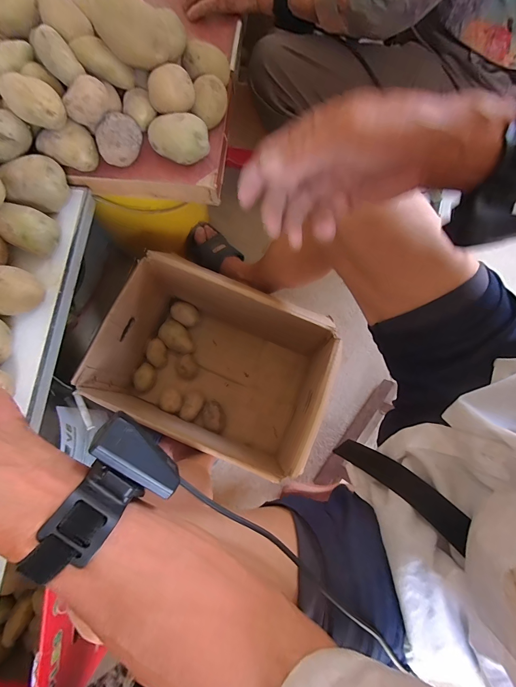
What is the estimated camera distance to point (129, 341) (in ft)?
2.223

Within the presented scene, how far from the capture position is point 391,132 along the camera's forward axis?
0.225 metres

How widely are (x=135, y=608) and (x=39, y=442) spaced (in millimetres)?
123

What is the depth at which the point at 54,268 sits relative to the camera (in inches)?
16.88

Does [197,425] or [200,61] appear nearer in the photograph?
[200,61]

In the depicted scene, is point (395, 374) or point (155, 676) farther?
point (395, 374)

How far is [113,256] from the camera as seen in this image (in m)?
0.827

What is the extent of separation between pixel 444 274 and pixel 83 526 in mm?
399

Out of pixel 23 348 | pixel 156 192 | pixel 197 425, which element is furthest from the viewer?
pixel 197 425

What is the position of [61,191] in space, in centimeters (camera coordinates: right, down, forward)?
(-25.5, -19.7, 41.9)

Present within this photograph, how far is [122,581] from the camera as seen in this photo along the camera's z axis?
0.200 m

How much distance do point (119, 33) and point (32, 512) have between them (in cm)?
49.6

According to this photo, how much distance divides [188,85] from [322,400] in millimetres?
653

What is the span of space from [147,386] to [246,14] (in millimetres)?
729

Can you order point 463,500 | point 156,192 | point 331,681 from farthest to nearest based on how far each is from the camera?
point 156,192, point 463,500, point 331,681

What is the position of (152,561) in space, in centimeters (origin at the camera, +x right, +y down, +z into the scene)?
(-6.9, 14.3, 21.1)

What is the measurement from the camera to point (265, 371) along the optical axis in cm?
79.7

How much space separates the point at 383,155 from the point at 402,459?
319mm

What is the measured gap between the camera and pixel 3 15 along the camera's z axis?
397 mm

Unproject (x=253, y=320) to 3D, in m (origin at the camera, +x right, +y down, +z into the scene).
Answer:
(-0.010, -0.057, 0.789)

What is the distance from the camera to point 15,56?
1.298 feet

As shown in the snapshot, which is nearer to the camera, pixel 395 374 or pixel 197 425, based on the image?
pixel 395 374

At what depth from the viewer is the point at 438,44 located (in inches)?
21.02
